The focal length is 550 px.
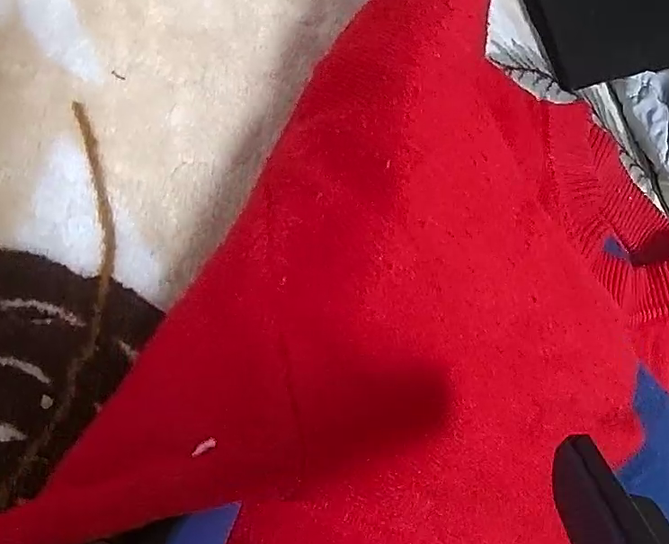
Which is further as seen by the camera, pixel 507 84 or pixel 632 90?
pixel 632 90

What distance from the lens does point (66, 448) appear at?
0.100m

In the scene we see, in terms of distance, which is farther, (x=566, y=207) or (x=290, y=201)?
(x=566, y=207)

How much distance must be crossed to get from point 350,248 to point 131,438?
6.8cm

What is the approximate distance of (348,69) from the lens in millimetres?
151

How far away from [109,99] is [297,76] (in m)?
0.063

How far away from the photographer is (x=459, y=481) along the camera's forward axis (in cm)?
14.2

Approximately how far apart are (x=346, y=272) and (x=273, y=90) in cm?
6.3

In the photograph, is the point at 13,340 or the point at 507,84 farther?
the point at 507,84

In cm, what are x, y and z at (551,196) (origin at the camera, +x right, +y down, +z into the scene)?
(9.4, -3.4, 22.7)

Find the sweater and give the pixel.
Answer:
(424, 286)

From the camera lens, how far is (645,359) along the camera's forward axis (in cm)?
27.3

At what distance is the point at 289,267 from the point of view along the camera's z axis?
12.8cm

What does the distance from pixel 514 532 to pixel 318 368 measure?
9.1 cm

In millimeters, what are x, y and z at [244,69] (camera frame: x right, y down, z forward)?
(-27, -58, 152)

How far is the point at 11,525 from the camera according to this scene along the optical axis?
75mm

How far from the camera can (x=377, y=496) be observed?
0.430 feet

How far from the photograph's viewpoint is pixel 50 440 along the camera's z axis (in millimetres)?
98
